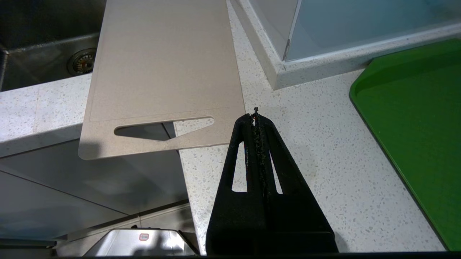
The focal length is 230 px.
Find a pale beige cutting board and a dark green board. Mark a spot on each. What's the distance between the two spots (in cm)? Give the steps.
Pale beige cutting board: at (165, 79), depth ≈ 37.9 cm
Dark green board: at (405, 92), depth ≈ 37.2 cm
Gap across the image ≈ 39.0 cm
Depth gap = 37.9 - 37.2 = 0.7 cm
Total distance = √(gap across the image² + depth gap²) = √(39.0² + 0.7²) = 39.0 cm
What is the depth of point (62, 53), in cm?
71.4
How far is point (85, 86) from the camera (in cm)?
38.7
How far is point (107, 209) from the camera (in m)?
0.811
